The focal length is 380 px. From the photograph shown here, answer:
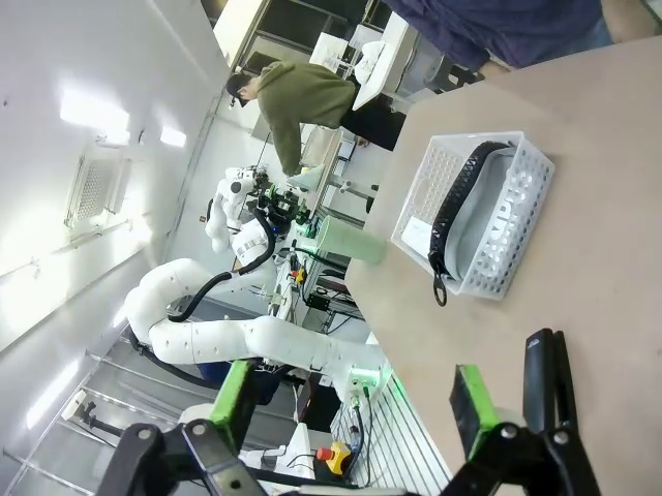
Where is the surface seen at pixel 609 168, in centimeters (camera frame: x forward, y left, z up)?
(30.9, -30.0, 9.6)

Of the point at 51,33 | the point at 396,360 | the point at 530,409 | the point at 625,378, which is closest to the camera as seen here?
the point at 625,378

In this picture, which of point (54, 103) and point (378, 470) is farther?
point (54, 103)

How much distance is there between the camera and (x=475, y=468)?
0.075 meters

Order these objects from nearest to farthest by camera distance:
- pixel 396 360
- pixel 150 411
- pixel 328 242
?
pixel 396 360
pixel 328 242
pixel 150 411

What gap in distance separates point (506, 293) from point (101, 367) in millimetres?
3870

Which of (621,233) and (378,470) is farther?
(378,470)

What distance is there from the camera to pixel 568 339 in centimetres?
32.8

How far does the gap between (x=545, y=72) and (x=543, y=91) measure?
34 mm

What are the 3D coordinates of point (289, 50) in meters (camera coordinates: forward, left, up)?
(3.858, 0.410, 2.406)

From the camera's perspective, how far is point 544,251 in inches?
15.89

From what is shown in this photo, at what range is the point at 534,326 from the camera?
15.37 inches

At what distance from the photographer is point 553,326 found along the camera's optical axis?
35.8 centimetres

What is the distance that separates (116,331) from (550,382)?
4367 millimetres

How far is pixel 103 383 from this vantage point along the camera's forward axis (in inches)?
120.95

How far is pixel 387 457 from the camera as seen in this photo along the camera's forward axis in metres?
0.864

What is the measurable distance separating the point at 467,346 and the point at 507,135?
12.06 inches

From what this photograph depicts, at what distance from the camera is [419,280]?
763 mm

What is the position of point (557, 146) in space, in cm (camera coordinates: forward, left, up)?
(40.9, -30.0, 14.7)

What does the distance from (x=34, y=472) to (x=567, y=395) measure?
3706mm

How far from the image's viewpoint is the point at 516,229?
422 millimetres

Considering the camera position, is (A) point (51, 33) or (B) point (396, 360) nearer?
(B) point (396, 360)

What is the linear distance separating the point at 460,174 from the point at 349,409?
87.3cm
